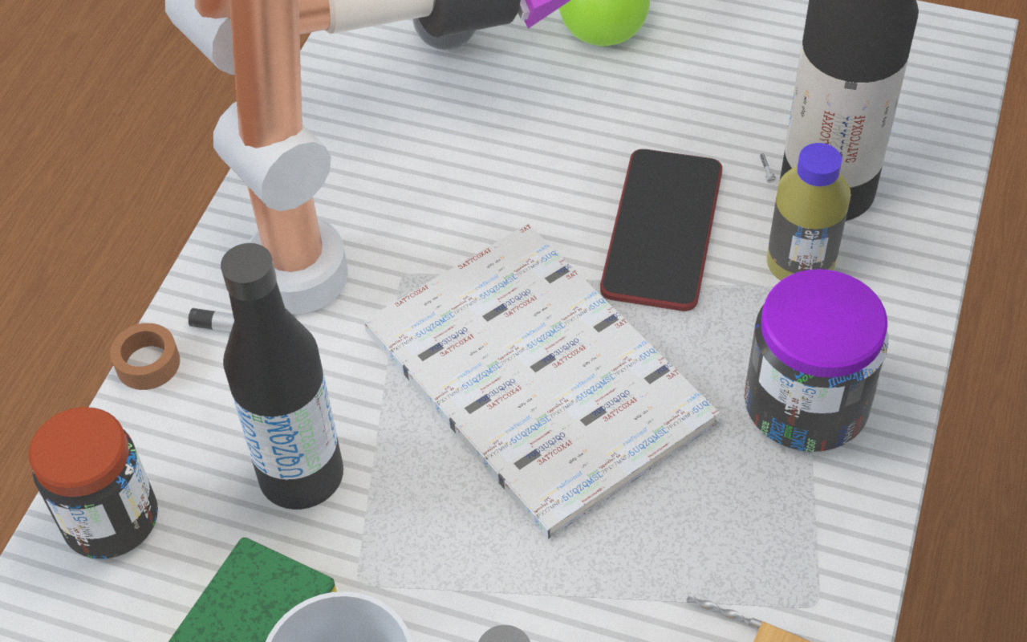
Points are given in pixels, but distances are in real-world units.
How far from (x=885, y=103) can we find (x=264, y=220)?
45.3 centimetres

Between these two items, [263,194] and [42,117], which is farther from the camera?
[42,117]

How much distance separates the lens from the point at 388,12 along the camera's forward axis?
1097mm

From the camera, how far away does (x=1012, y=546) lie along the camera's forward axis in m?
1.797

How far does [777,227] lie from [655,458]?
20.0 centimetres

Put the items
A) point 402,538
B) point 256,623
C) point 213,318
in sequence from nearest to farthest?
point 256,623
point 402,538
point 213,318

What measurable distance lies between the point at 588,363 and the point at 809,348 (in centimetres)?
17.6

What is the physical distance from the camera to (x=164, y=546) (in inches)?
41.23

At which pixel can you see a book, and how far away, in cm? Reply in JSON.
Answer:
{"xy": [541, 378], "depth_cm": 110.6}

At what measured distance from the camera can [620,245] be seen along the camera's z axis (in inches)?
46.64

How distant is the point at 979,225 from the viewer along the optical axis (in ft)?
6.862

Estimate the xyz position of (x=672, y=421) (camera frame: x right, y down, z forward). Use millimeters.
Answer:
(111, 70, 1080)

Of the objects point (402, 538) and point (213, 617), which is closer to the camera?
point (213, 617)

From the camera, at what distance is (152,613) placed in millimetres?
1017

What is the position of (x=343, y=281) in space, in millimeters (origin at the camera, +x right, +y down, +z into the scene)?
(-129, -30, 1168)

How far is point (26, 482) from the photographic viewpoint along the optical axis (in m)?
1.886

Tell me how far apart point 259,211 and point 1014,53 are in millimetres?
1542

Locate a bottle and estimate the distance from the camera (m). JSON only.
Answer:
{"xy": [278, 387], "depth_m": 0.949}

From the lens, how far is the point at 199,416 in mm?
1111
